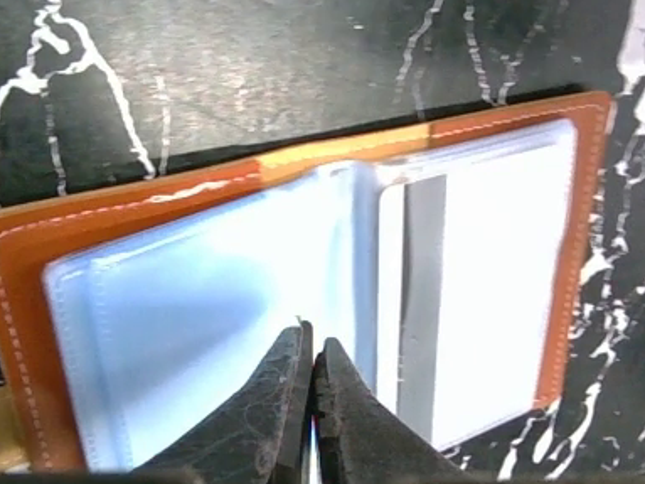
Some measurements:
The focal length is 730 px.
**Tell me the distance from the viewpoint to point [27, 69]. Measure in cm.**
About 13.0 centimetres.

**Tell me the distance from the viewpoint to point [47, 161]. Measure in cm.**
About 13.8 centimetres.

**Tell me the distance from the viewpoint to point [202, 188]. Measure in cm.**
About 15.2 centimetres.

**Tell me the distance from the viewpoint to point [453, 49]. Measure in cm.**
About 17.0 centimetres.

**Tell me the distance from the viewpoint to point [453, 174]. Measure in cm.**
About 17.8 centimetres.

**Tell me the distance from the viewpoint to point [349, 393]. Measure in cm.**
About 10.6 centimetres.

